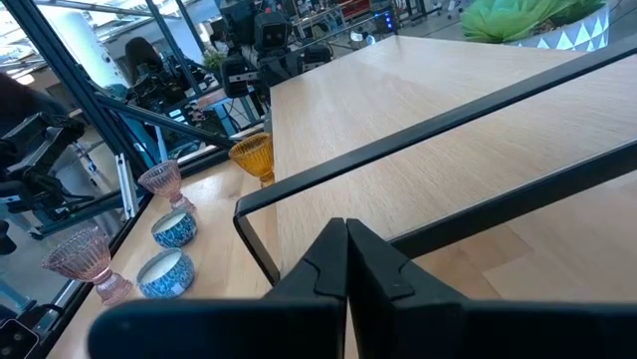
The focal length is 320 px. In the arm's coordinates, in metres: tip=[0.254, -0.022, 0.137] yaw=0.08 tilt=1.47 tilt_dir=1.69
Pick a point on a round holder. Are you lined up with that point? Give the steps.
Round holder: pixel (173, 230)
Where the gripper would land, going straight down: (358, 257)
Error right in the image ≈ -0.281 m
Error up in the image ≈ 0.290 m
Image right, in the arm's axes = (cos(yaw), sin(yaw)) = (cos(0.08), sin(0.08)) = (0.997, 0.080)
Image up, in the arm's axes = (-sin(yaw), cos(yaw)) = (-0.080, 0.997)
Move = error right · image right + error up · image up = -0.281 · (0.997, 0.080) + 0.290 · (-0.080, 0.997) = (-0.303, 0.267) m
Goal = tip + move = (0.254, -0.022) + (-0.303, 0.267) = (-0.049, 0.245) m
Distance to move = √((-0.303)² + 0.267²) = 0.404 m
Lined up (within 0.02 m)? 0.404 ≥ 0.02, so no
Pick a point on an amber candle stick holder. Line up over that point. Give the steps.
Amber candle stick holder: pixel (253, 151)
Where the gripper would land, going straight down: (358, 257)
Error right in the image ≈ -0.136 m
Error up in the image ≈ 0.342 m
Image right, in the arm's axes = (cos(yaw), sin(yaw)) = (cos(0.08), sin(0.08)) = (0.997, 0.080)
Image up, in the arm's axes = (-sin(yaw), cos(yaw)) = (-0.080, 0.997)
Move = error right · image right + error up · image up = -0.136 · (0.997, 0.080) + 0.342 · (-0.080, 0.997) = (-0.163, 0.330) m
Goal = tip + move = (0.254, -0.022) + (-0.163, 0.330) = (0.091, 0.308) m
Distance to move = √((-0.163)² + 0.330²) = 0.368 m
Lined up already (within 0.02 m)? 0.368 ≥ 0.02, so no
